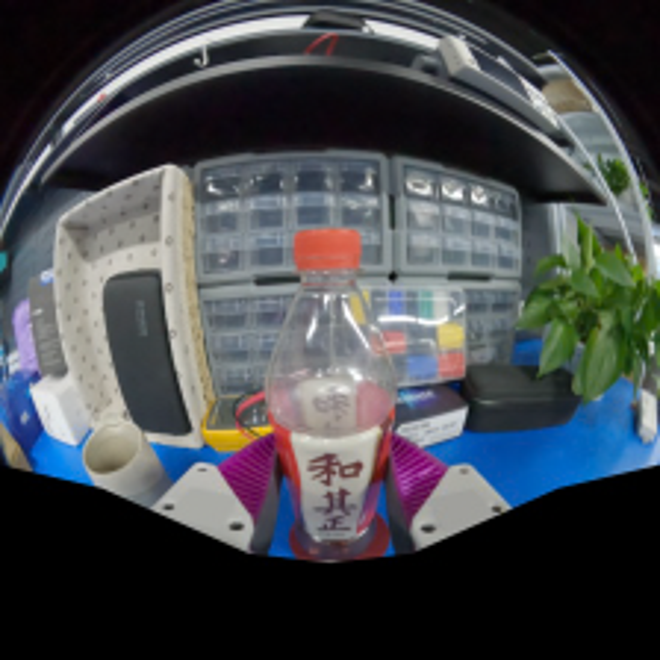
the bottle stand grey drawer cabinets located at (281, 222) z-depth (cm): 40
d(the bottle stand grey drawer cabinets located at (281, 222), pixel (461, 299)) (cm): 34
pixel (184, 446) camera depth (cm): 36
line length pixel (157, 263) to pixel (184, 446) (cm): 32
pixel (461, 299) z distance from camera (cm): 42
line length pixel (366, 128) to pixel (325, 478) (cm): 54
